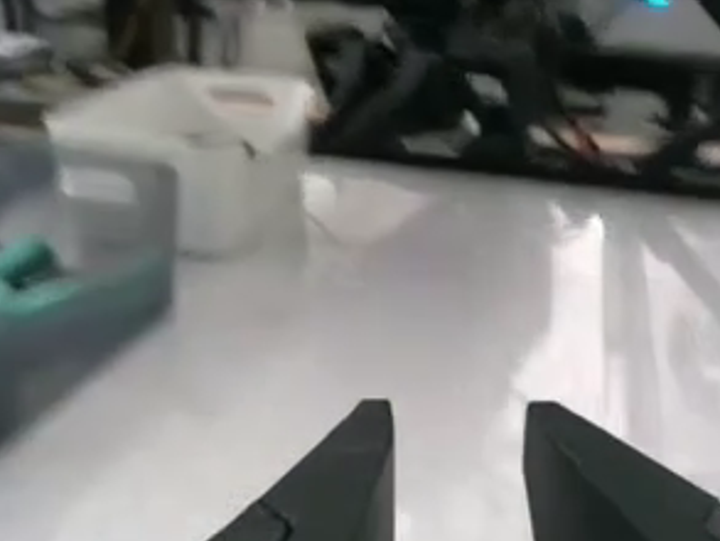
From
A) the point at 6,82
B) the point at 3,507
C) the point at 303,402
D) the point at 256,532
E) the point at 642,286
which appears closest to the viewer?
the point at 256,532

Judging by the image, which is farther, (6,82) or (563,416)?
(6,82)

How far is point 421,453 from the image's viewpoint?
1.204 feet

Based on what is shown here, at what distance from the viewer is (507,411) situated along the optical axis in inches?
15.73

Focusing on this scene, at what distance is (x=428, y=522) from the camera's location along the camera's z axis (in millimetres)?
327

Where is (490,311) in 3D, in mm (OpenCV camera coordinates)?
(82, 26, 495)

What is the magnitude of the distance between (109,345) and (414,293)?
190 mm

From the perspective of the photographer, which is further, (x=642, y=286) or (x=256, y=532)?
(x=642, y=286)

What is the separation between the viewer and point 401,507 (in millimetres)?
334

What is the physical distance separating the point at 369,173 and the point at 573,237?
20.1cm

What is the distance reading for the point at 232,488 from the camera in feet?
1.126

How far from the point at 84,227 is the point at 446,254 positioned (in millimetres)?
243

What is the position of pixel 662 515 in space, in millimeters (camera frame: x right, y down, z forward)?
(27, 22, 70)

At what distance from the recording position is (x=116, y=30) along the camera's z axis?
4.263 metres

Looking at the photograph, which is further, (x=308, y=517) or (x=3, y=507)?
(x=3, y=507)

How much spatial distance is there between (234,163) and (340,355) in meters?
0.168

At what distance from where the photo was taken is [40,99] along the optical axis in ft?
12.886

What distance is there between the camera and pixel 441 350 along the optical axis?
0.450 metres

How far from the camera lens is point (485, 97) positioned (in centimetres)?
52.5

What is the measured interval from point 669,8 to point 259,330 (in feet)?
3.370

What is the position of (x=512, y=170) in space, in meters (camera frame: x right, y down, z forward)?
(0.140, -0.091, 0.727)

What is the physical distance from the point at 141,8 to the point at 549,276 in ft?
13.396

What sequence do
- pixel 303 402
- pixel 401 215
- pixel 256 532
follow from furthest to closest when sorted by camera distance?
pixel 401 215, pixel 303 402, pixel 256 532
